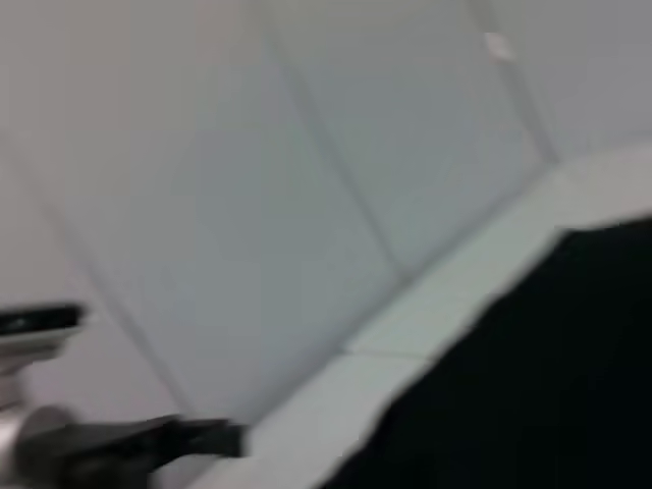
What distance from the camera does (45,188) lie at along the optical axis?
2.573 feet

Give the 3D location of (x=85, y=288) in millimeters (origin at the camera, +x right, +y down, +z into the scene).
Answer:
(-320, 54, 806)

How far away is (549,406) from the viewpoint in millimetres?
521

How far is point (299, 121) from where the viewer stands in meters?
0.94

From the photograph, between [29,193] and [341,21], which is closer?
[29,193]

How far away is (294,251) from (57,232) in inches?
12.97

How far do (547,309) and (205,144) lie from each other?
50.8 cm

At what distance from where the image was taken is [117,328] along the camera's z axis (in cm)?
82.6

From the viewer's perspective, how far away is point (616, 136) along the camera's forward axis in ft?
3.50

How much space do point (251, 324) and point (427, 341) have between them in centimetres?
27.2

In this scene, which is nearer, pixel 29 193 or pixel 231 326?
pixel 29 193

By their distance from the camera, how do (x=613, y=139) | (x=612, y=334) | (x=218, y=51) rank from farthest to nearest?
(x=613, y=139)
(x=218, y=51)
(x=612, y=334)

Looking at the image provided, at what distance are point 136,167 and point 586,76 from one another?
74.3 cm

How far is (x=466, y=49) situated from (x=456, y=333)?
55.9cm

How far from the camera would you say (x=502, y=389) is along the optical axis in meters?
0.58

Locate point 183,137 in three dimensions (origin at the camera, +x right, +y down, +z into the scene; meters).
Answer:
(-0.207, -0.154, 0.864)

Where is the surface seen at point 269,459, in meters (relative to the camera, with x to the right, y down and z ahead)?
(-0.074, 0.251, 0.732)

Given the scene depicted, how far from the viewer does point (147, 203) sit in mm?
843

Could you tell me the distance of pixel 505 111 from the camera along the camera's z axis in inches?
44.07

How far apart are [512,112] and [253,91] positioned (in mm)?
494

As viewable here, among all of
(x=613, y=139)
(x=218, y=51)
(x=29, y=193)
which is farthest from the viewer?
(x=613, y=139)

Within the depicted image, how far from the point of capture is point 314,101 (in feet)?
3.13
